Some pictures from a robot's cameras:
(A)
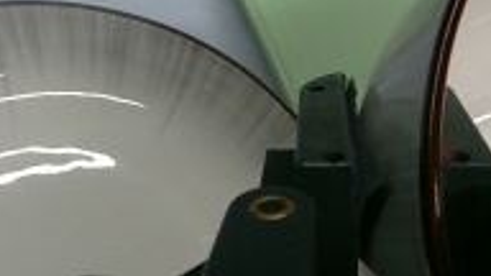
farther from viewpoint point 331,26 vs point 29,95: Point 331,26.
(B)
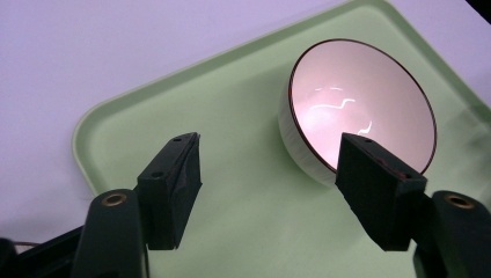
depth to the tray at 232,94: 0.227 m.
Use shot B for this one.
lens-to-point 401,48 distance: 0.306 m.
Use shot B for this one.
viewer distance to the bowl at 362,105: 0.218 m.
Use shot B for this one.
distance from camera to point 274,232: 0.193 m.
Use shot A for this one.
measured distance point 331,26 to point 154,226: 0.098 m.
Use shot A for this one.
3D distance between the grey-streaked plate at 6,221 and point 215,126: 0.066 m.
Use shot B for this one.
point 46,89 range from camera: 0.190 m.
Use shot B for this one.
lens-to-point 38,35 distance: 0.204 m.
